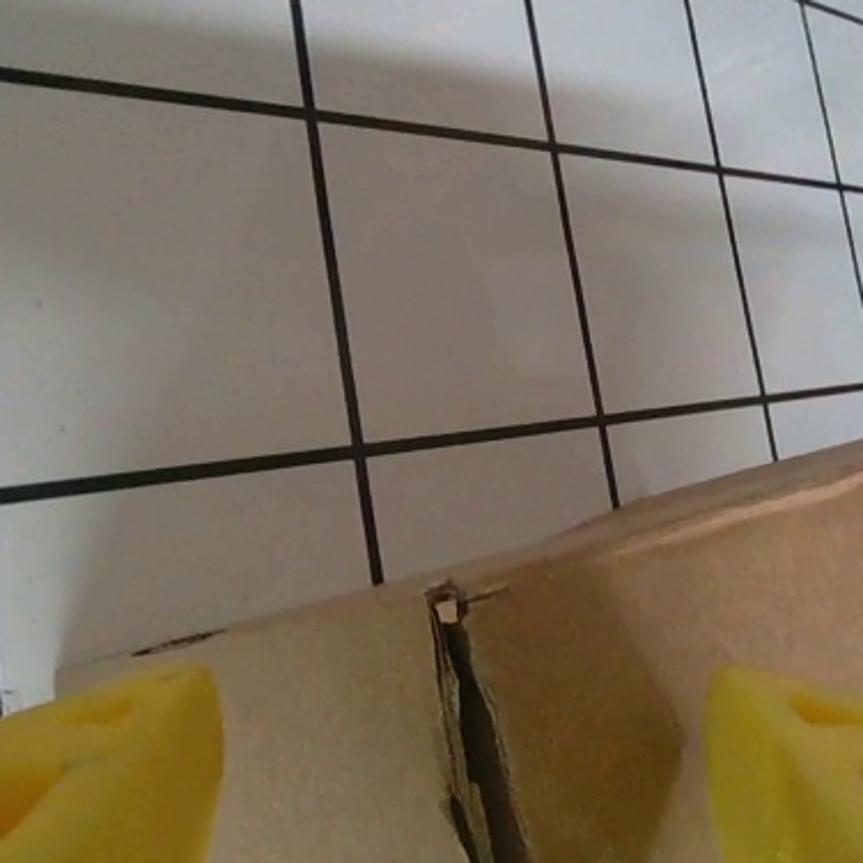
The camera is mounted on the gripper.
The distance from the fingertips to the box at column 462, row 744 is 6 millimeters.
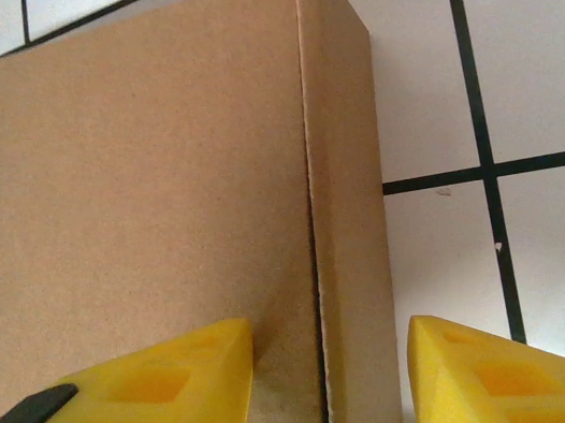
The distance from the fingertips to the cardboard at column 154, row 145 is 62 millimeters.
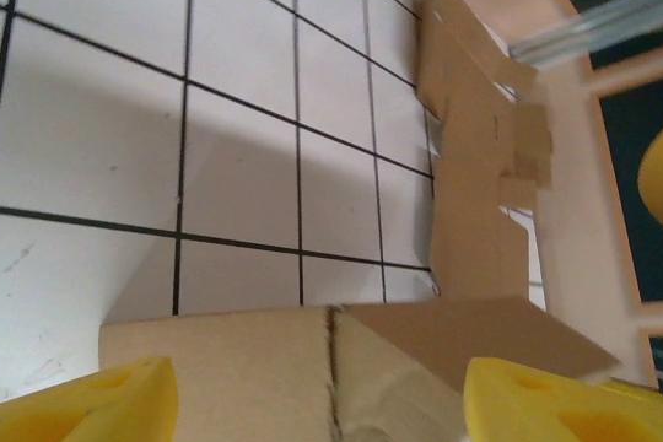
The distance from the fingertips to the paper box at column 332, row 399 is 46 millimeters.
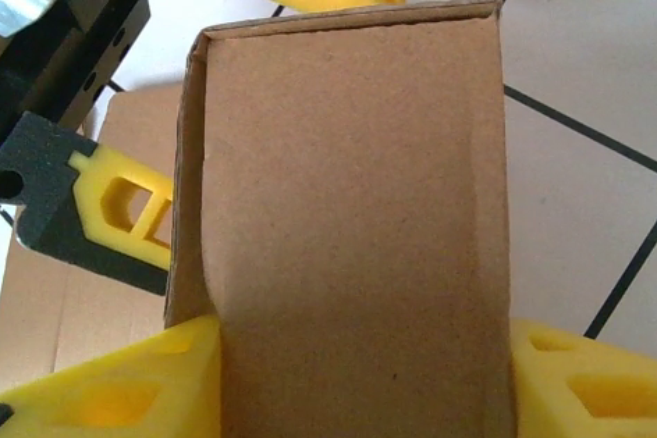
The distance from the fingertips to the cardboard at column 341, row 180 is 30 millimeters.
